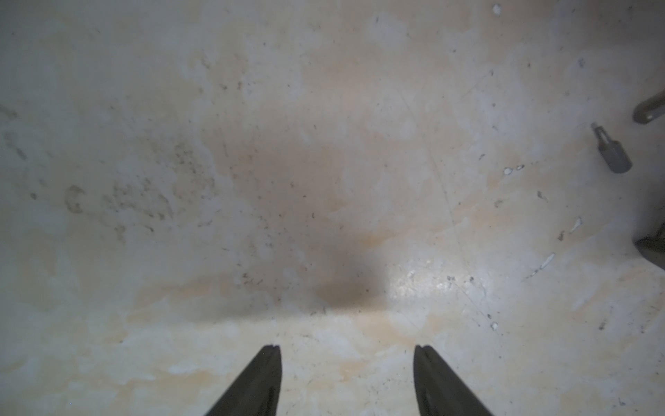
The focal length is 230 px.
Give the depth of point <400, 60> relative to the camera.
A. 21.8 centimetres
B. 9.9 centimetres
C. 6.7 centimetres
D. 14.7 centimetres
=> B.
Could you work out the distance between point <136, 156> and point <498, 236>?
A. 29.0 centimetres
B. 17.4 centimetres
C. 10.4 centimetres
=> B.
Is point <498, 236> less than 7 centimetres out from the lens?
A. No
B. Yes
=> A.
